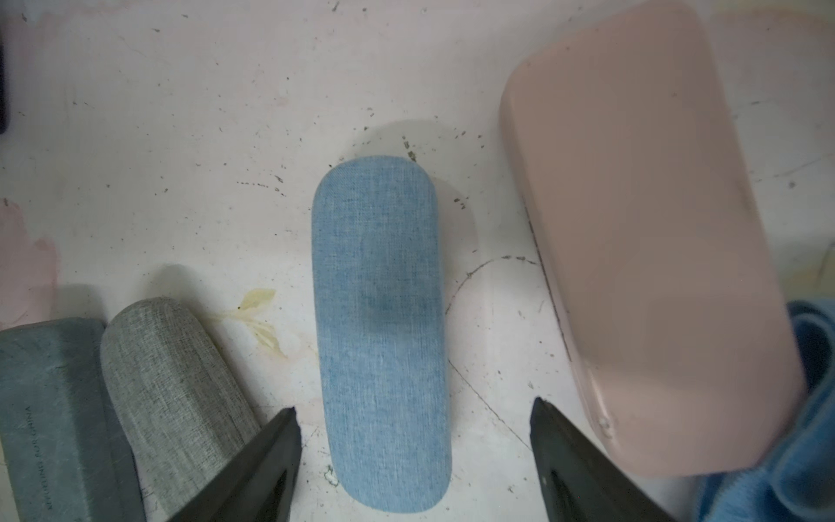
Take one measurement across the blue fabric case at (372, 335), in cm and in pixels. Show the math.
Physical size: about 6.0 cm
Endpoints: (317, 339), (444, 331)
Size in the image = sqrt((444 - 317)^2 + (339 - 331)^2) = 127 px
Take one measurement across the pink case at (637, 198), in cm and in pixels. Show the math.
Physical size: about 16.6 cm
Endpoints: (586, 27), (720, 471)
Size in the image = sqrt((720 - 586)^2 + (471 - 27)^2) = 464 px
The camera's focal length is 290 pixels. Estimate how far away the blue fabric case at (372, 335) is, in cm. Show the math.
Depth = focal length * physical size / size in the image = 290 * 6.0 / 127 = 13.7 cm
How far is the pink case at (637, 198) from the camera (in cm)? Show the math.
Depth = focal length * physical size / size in the image = 290 * 16.6 / 464 = 10.4 cm
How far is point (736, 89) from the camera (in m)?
0.125
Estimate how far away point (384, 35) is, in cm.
15.4
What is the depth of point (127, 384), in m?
0.165
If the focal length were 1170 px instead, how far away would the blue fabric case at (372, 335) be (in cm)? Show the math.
Depth = focal length * physical size / size in the image = 1170 * 6.0 / 127 = 55.3 cm
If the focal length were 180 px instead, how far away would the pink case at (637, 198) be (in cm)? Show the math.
Depth = focal length * physical size / size in the image = 180 * 16.6 / 464 = 6.4 cm
